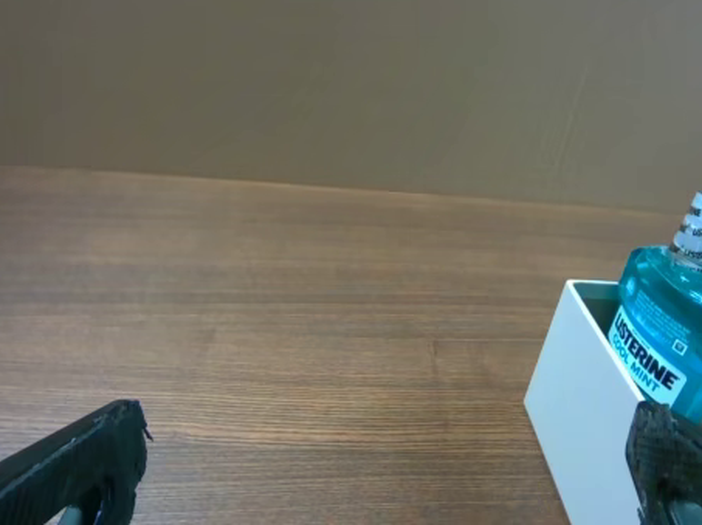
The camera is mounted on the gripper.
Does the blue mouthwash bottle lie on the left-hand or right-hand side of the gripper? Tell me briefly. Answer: The answer is right.
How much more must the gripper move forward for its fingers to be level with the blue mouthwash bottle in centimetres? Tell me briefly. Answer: 12.0 centimetres forward.
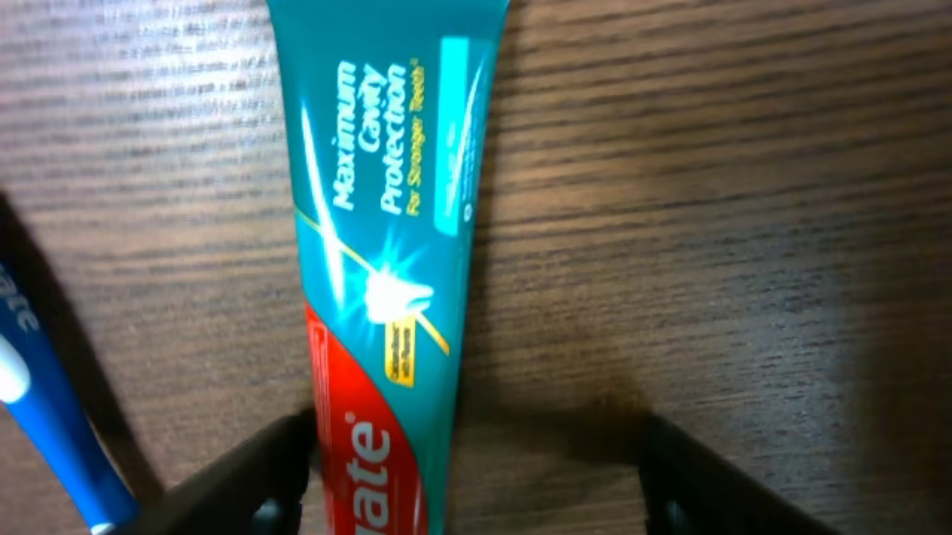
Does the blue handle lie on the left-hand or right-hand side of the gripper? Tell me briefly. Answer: The answer is left.
